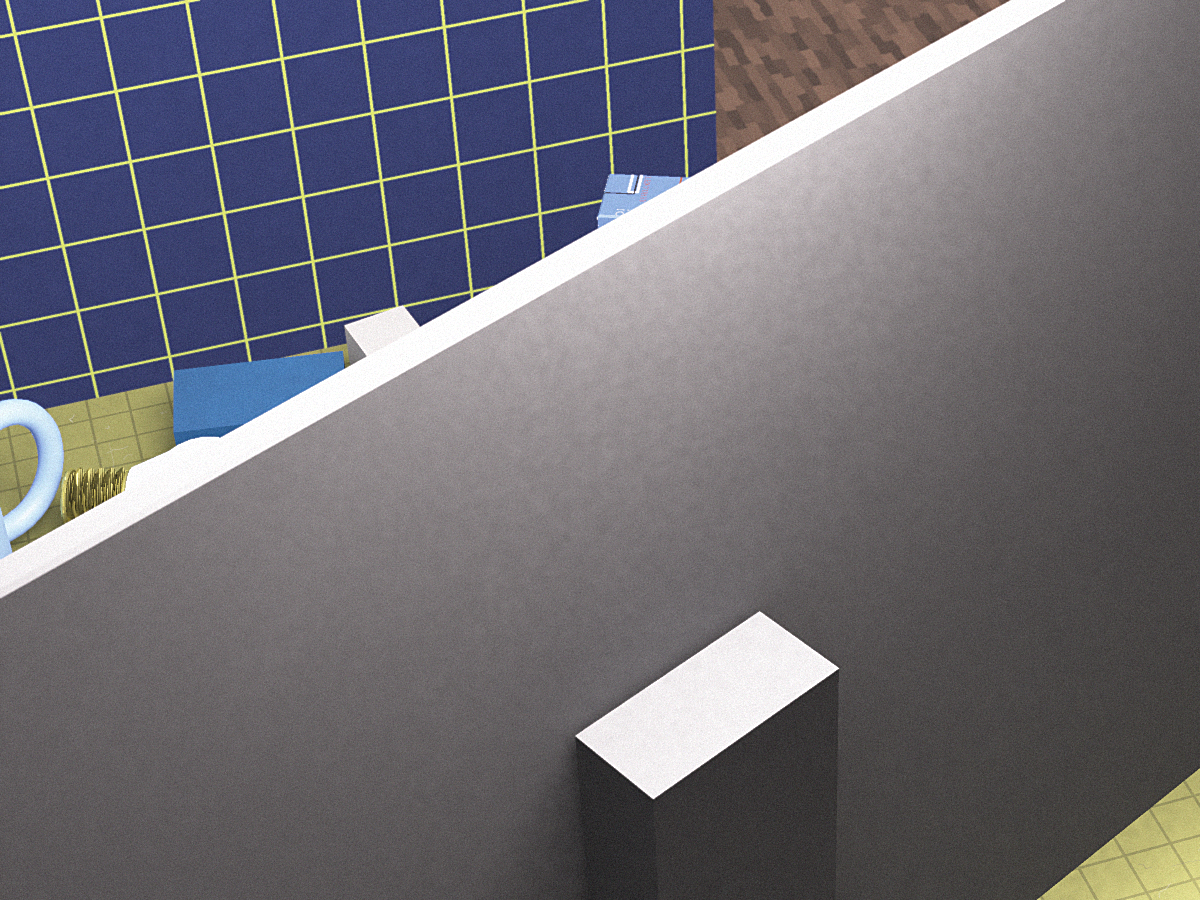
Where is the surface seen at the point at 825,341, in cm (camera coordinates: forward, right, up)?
(54.8, 4.8, 2.3)

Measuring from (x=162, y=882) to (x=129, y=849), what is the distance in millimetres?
14

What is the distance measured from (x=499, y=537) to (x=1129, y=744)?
1.020 feet

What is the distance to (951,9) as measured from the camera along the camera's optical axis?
2565 mm

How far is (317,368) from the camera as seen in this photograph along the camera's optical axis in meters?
1.054

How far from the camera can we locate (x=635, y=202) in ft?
3.406

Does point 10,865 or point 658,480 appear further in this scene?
point 658,480

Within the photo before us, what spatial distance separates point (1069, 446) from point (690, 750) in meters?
0.151

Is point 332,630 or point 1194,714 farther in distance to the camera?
point 1194,714

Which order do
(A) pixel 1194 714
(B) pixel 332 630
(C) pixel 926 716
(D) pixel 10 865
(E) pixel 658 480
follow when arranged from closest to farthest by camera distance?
1. (D) pixel 10 865
2. (B) pixel 332 630
3. (E) pixel 658 480
4. (C) pixel 926 716
5. (A) pixel 1194 714

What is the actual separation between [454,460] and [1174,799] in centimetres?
48.7

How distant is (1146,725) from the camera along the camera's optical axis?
2.474ft

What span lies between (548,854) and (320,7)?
0.914 metres

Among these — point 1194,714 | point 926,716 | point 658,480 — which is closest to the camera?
point 658,480

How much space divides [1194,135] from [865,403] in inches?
4.44

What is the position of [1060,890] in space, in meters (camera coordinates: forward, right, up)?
(0.870, 0.156, -0.149)

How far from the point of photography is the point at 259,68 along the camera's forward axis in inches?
56.00

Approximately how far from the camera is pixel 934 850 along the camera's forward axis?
0.699 metres

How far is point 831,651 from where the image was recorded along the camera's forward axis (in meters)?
0.612

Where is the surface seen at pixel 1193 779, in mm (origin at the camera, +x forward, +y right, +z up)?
(904, 209, -116)

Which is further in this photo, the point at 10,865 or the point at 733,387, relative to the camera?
the point at 733,387

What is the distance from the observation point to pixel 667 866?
0.555 meters

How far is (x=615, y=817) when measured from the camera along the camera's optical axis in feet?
1.825
